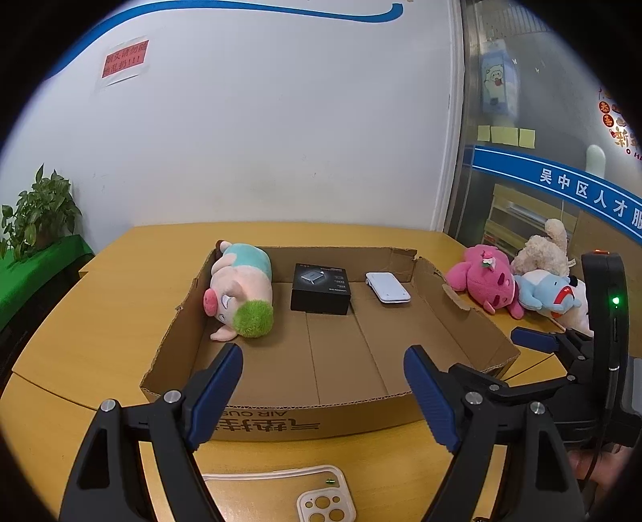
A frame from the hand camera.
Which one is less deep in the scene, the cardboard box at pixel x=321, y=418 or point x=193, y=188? The cardboard box at pixel x=321, y=418.
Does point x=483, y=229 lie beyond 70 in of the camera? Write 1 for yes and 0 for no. 0
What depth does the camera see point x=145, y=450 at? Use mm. 169 mm.
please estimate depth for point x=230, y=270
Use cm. 33.8 cm.
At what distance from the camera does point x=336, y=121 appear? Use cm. 75.9 cm.
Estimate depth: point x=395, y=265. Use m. 0.539 m.
